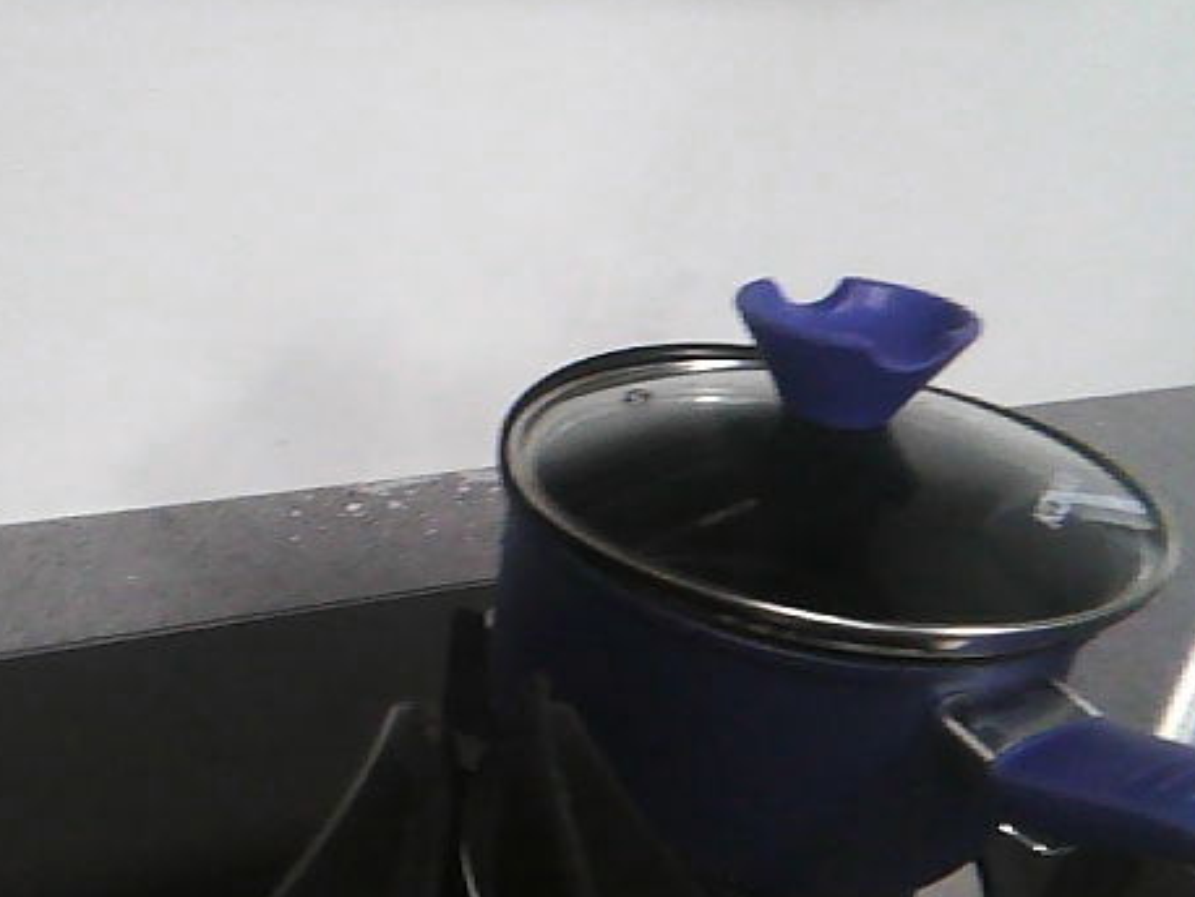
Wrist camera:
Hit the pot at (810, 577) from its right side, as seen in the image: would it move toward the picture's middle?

yes

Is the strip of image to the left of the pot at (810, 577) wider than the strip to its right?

yes

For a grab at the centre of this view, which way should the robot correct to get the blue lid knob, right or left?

right

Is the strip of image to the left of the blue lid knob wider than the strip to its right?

yes

